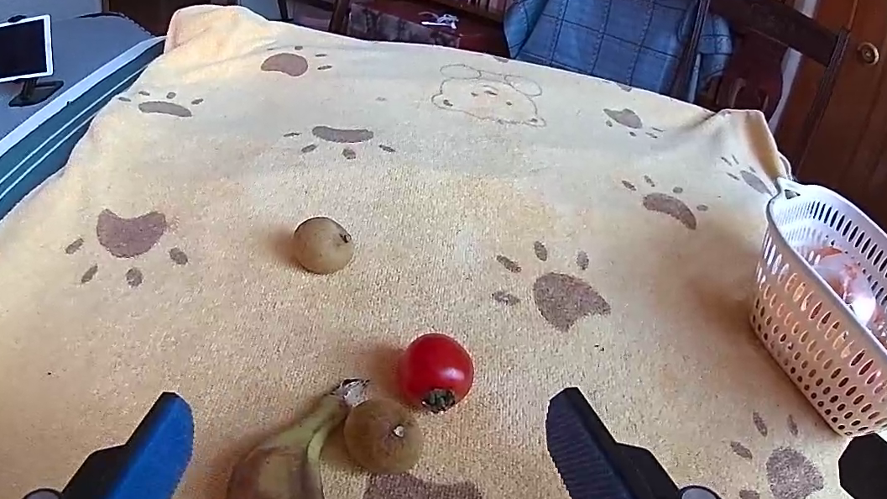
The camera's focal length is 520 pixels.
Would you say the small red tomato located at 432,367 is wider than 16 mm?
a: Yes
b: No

a

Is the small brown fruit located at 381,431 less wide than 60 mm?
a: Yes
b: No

a

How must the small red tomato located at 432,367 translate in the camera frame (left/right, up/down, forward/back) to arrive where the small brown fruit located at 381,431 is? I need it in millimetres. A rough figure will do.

left by 19 mm, down by 17 mm, back by 23 mm

